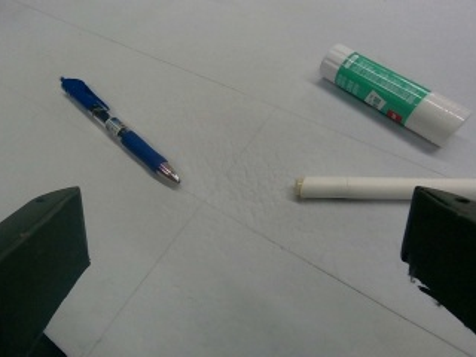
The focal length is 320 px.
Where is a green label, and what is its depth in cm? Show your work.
Pixel: (366, 79)
Endpoints: (340, 68), (414, 106)
Span in the image = √((414 − 340)² + (106 − 68)²) = 83 px
Physical span ≈ 5.4 cm
Distance from the camera = focal length × physical span / span in the image = 320 × 5.4 / 83 = 20.8 cm
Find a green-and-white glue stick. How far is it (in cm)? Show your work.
Pixel: (423, 110)
Endpoints: (324, 58), (455, 128)
Span in the image = √((455 − 324)² + (128 − 58)²) = 149 px
Physical span ≈ 9.5 cm
Distance from the camera = focal length × physical span / span in the image = 320 × 9.5 / 149 = 20.4 cm
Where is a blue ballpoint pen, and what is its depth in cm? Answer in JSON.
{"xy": [75, 87], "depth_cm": 25.8}
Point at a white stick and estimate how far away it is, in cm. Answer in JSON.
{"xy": [313, 188], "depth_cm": 19.0}
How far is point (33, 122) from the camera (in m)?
0.253
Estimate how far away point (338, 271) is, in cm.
17.4
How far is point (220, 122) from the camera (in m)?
0.235
